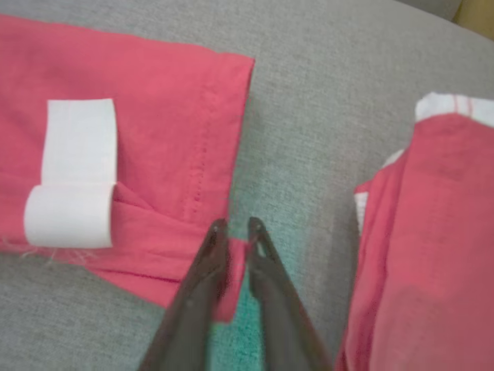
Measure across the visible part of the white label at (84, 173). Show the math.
True size ≈ 3.1 cm
Edges: (41, 170), (116, 176)
Size in pixels = √((116 - 41)² + (176 - 170)²) = 75 px
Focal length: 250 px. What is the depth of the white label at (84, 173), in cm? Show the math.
Depth = focal length × true size / size in pixels = 250 × 3.1 / 75 = 10.3 cm
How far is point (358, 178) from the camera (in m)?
0.132
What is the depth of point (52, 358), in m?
0.097
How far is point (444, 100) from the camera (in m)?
0.091
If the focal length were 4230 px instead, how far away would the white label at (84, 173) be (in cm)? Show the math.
Depth = focal length × true size / size in pixels = 4230 × 3.1 / 75 = 174.8 cm
